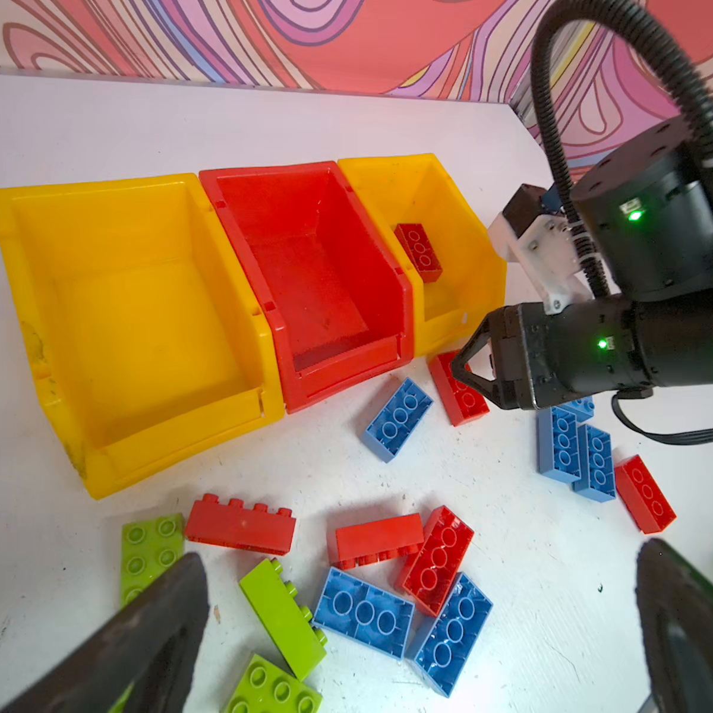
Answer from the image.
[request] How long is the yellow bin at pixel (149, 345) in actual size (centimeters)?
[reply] around 18.3 cm
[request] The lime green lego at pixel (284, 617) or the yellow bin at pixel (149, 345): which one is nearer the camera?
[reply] the lime green lego
